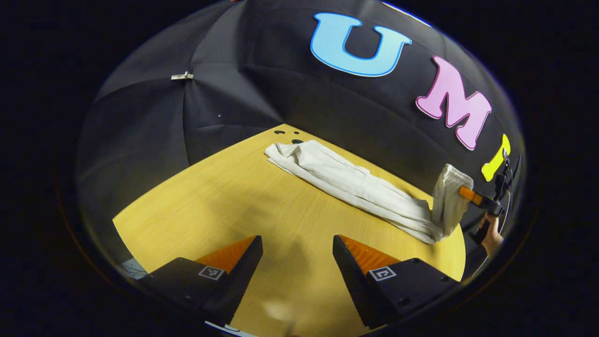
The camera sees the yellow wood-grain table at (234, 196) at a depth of 28.9 cm.
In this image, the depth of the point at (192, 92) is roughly 45.8 cm.
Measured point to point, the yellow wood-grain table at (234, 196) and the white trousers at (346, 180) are 30.6 cm apart.
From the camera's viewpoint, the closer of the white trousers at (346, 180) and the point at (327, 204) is the point at (327, 204).
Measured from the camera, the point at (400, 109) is 37.6 cm away.
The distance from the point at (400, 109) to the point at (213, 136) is 80.3 cm.
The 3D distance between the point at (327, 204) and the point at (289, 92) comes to 49.4 cm.
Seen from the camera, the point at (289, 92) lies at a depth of 52.8 cm.
